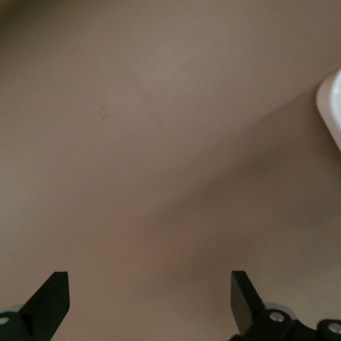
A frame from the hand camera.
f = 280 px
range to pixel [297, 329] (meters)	0.10
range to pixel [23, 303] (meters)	0.53
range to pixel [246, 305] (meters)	0.12
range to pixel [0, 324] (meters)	0.10
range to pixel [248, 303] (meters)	0.12
